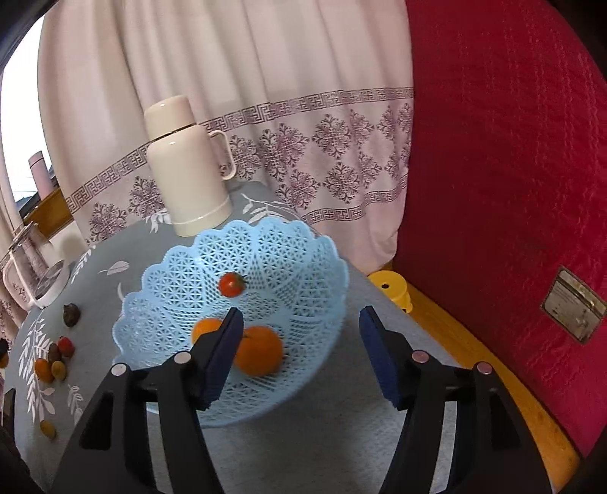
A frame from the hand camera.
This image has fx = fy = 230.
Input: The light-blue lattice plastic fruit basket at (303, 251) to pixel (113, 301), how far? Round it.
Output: About 12 inches apart.
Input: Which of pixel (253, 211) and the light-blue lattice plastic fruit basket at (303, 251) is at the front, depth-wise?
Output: The light-blue lattice plastic fruit basket at (303, 251), I think.
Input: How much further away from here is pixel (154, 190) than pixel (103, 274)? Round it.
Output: Roughly 8 inches farther from the camera.
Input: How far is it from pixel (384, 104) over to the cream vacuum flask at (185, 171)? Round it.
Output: roughly 28 inches
